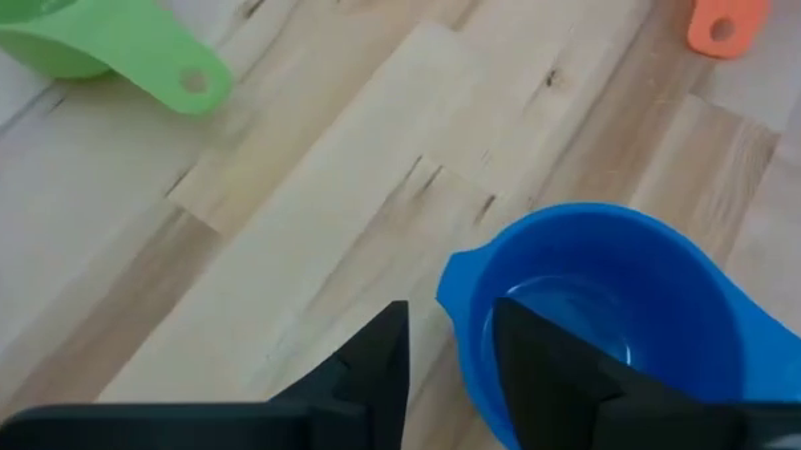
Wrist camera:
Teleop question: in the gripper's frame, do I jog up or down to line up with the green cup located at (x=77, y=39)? Shift up.
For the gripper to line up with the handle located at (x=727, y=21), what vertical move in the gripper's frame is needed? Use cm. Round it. Estimate: 9 cm up.
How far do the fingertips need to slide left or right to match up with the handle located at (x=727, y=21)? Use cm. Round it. Maybe 14 cm right.
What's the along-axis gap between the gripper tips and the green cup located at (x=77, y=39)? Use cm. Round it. About 9 cm.
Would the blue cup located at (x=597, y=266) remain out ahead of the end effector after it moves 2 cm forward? Yep.
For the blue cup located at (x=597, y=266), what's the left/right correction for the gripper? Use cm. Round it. Best guess: 6 cm right.
